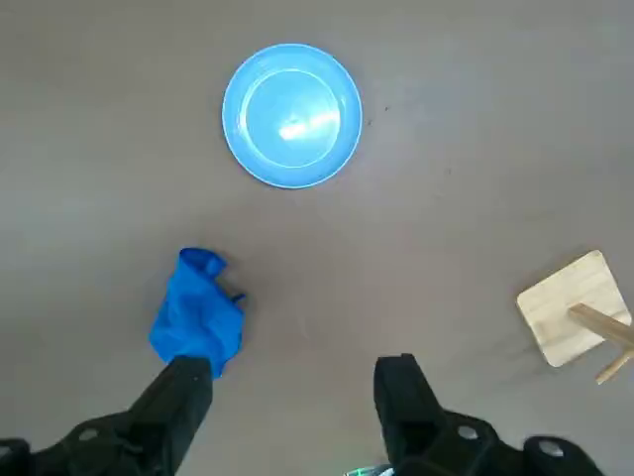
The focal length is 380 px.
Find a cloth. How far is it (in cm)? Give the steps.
Location: (197, 315)
Edge pixels: (164, 298), (243, 325)
Size in pixels = sqrt((243 - 164)^2 + (325 - 298)^2) = 83 px
Actual size ≈ 12.4 cm
Depth = focal length * actual size / size in pixels = 380 * 12.4 / 83 = 56.8 cm
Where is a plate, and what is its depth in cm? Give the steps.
Location: (292, 115)
Edge pixels: (292, 44), (292, 187)
Size in pixels = 187 - 44 = 143 px
Actual size ≈ 19.8 cm
Depth = focal length * actual size / size in pixels = 380 * 19.8 / 143 = 52.6 cm
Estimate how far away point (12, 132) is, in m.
0.545
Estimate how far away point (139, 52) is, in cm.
53.4
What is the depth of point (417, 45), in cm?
55.5
